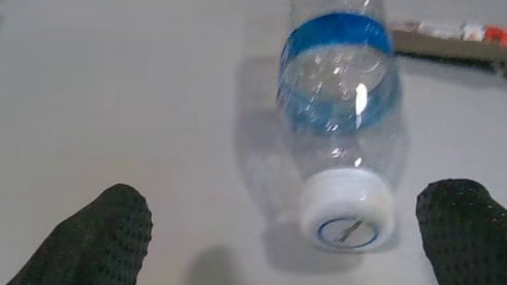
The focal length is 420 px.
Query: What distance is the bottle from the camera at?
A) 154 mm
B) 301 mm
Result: A)
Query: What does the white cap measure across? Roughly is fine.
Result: 27 mm
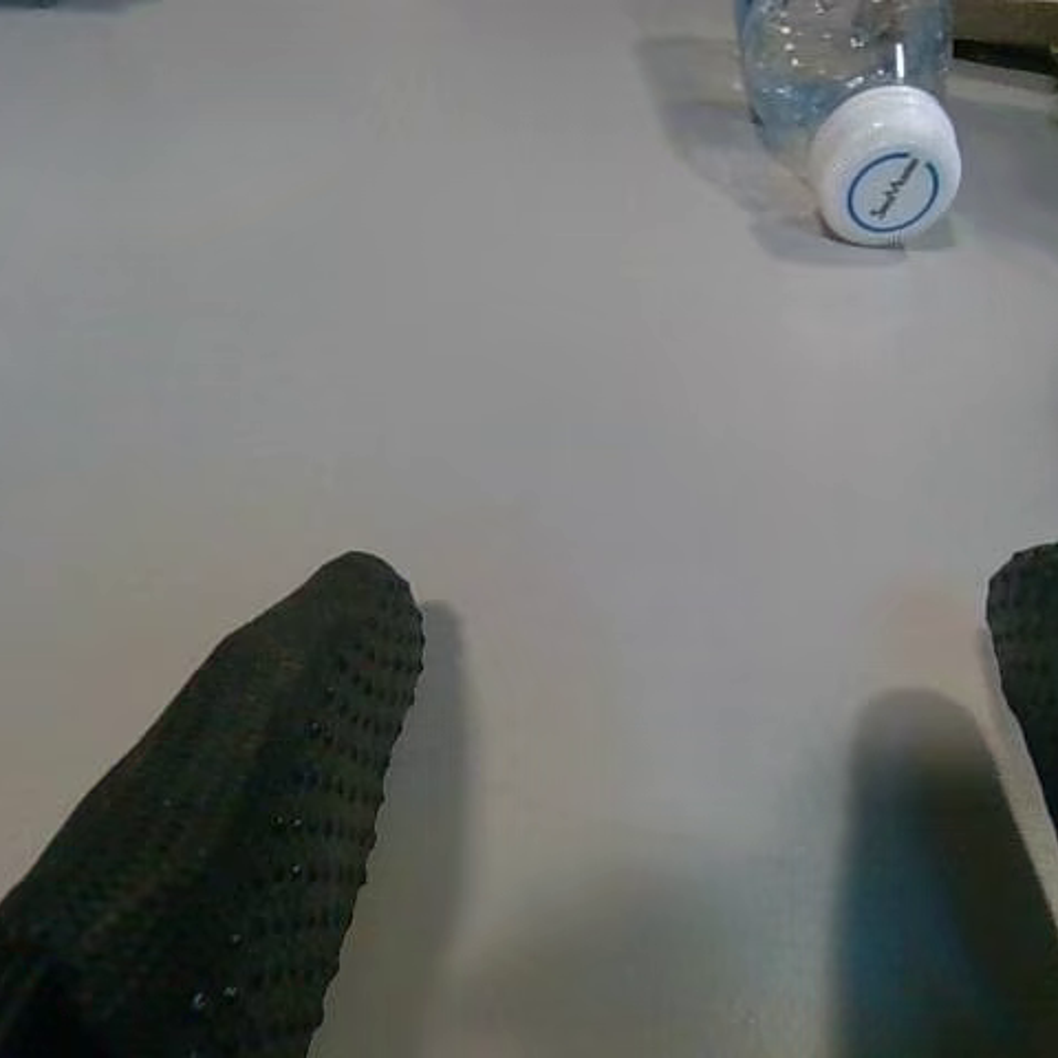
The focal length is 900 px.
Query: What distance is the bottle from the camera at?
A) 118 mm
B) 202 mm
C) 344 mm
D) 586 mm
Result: B)
